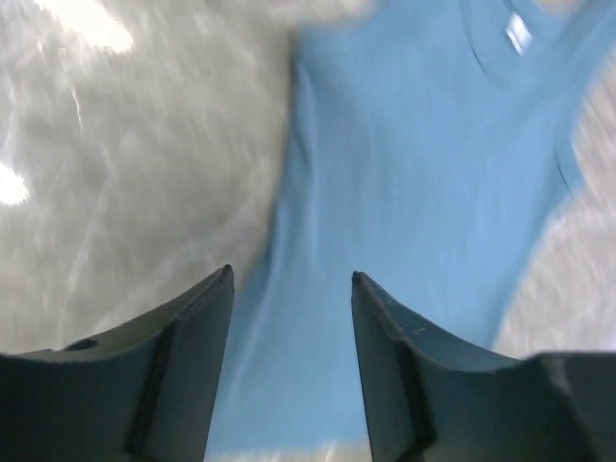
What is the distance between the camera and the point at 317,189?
265mm.
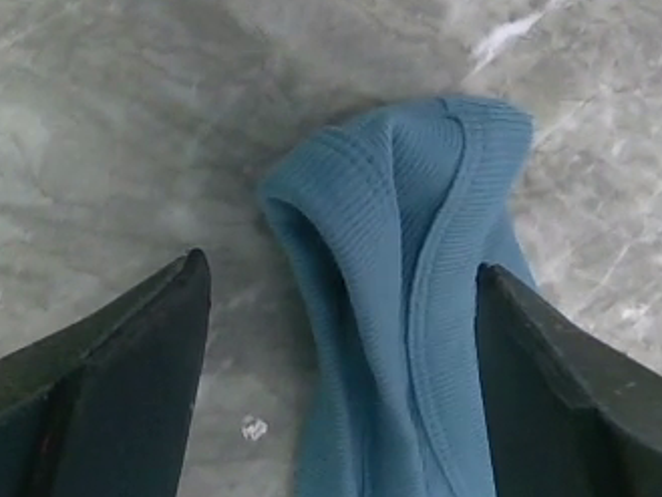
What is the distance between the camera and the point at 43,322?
183mm.
